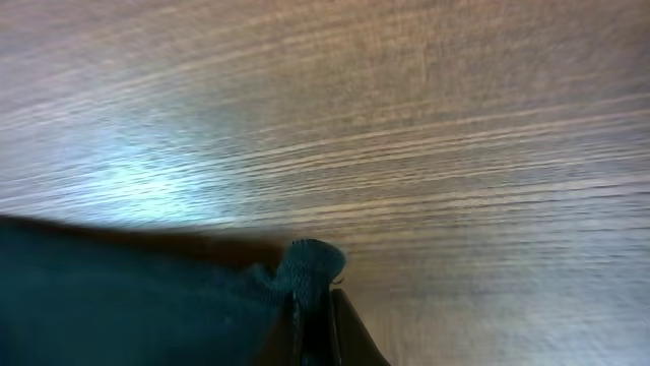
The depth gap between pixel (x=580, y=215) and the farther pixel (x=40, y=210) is 4 centimeters.
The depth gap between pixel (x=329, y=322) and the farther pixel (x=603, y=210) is 5 centimeters.
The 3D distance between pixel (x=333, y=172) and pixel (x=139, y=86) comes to 10 centimeters.
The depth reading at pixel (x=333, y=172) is 13 centimeters.
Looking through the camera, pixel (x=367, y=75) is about 13 centimeters away.
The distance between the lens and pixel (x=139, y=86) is 15 centimeters.
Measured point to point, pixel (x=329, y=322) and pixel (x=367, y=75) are 10 centimeters apart.
